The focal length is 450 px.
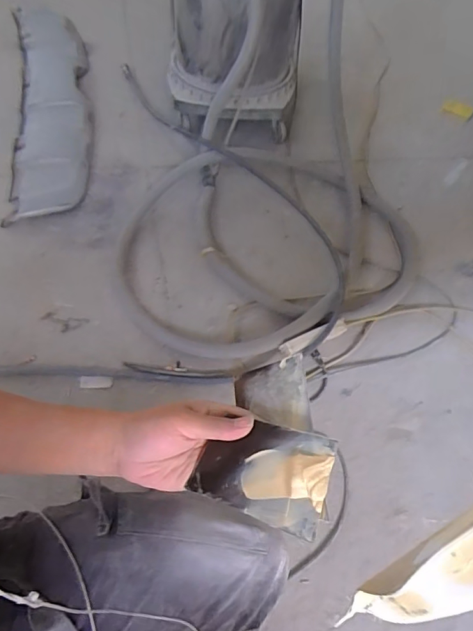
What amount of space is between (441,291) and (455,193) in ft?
1.319

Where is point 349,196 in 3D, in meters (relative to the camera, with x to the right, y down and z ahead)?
(0.317, -0.330, 1.297)

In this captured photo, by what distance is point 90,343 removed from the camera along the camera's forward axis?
0.990m

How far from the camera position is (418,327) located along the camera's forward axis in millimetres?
1053

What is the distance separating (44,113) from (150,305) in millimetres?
741

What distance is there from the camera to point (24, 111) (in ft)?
4.635

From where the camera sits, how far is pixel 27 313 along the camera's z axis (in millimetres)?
1017

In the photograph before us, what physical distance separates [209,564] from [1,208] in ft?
3.582

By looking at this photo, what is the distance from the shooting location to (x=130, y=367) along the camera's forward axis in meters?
0.952

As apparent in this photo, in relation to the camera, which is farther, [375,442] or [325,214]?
[325,214]

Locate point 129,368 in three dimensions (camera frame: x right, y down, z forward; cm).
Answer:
(-23.1, 11.6, 95.2)

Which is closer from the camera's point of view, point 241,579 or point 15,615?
point 15,615

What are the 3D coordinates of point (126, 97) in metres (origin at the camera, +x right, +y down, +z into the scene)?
(-0.360, -0.703, 1.524)

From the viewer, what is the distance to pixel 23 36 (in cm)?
172.6

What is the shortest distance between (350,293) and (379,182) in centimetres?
42.6

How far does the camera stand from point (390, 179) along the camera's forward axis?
1.347 metres

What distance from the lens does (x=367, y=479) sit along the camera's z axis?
84.5 cm

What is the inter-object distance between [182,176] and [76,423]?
3.300 ft

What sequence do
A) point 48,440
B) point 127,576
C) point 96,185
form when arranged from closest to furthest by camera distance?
1. point 48,440
2. point 127,576
3. point 96,185

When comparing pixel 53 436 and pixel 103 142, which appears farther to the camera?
pixel 103 142

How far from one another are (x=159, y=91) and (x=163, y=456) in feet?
4.556

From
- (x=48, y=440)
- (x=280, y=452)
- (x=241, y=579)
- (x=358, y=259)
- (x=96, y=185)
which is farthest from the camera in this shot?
(x=96, y=185)

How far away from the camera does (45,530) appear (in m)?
0.485
